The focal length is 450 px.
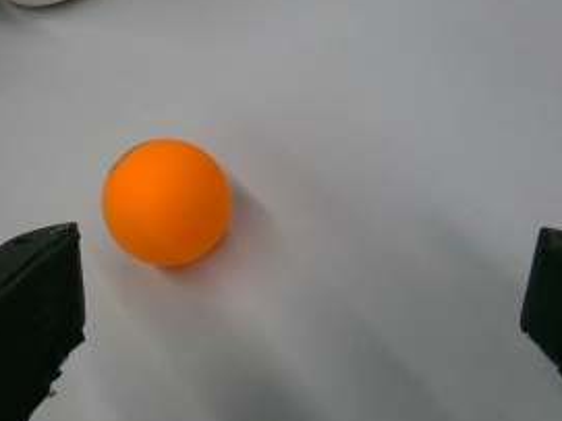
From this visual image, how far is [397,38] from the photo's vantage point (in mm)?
209

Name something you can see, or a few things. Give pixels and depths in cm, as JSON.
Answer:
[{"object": "ball", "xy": [166, 202], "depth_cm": 12.5}]

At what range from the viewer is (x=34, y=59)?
217mm

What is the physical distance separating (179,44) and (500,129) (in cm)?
14.8

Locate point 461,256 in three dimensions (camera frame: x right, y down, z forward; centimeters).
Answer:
(5.7, 1.5, 14.7)

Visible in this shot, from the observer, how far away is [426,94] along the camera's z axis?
18.8 cm

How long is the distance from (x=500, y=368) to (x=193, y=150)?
10.7cm

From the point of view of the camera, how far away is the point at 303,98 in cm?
19.1

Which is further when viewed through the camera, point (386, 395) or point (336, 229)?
point (336, 229)

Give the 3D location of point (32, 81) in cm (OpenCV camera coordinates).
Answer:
(-11.9, -6.1, 20.7)

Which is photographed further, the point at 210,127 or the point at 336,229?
the point at 210,127

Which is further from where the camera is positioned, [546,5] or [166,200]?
[546,5]

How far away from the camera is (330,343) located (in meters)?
0.134

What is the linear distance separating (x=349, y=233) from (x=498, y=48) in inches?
4.60

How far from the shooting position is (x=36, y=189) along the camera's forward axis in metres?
0.171

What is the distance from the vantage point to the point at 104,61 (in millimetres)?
212

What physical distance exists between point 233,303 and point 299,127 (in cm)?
7.8

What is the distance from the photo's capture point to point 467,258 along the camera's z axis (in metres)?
0.147
